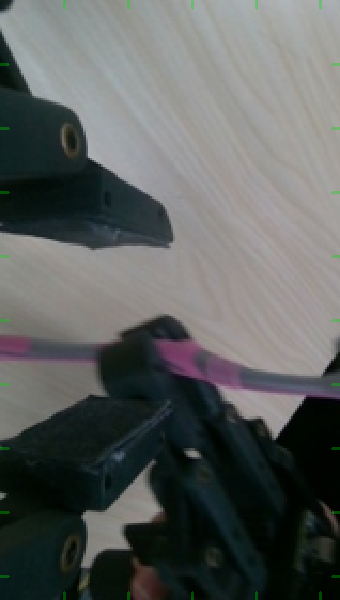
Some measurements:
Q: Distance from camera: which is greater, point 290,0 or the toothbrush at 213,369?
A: point 290,0
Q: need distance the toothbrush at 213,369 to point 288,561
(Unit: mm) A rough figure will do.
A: ~94 mm
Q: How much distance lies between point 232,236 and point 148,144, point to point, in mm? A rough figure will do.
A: ~103 mm
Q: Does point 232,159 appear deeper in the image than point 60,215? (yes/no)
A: yes
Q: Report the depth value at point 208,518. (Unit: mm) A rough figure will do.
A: ~133 mm
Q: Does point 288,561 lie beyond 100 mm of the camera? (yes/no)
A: yes
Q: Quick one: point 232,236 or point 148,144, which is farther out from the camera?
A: point 232,236
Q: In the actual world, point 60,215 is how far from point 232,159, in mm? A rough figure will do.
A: ~239 mm
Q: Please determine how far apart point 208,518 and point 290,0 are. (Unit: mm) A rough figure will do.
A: ~310 mm
